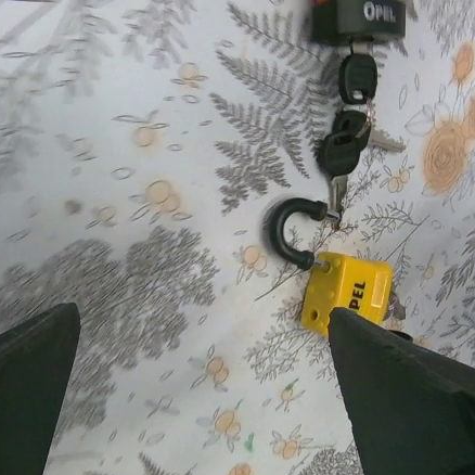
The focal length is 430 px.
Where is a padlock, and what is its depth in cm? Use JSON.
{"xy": [341, 22], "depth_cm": 18.4}
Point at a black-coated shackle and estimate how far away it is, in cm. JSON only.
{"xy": [317, 210], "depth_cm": 22.0}
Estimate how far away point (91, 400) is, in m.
0.195
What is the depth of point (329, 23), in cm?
18.7
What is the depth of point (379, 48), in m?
0.223
